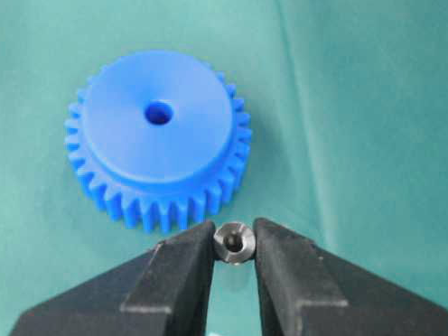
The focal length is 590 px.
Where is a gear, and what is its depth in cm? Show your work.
Pixel: (157, 142)
Opposite edges: (78, 178), (243, 101)
Apparent size = √((243 − 78)² + (178 − 101)²) = 182 px
Actual size ≈ 8.0 cm
Depth = focal length × actual size ÷ apparent size = 590 × 8.0 ÷ 182 = 25.9 cm
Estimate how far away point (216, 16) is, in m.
0.319
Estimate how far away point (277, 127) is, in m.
0.297
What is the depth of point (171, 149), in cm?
24.5
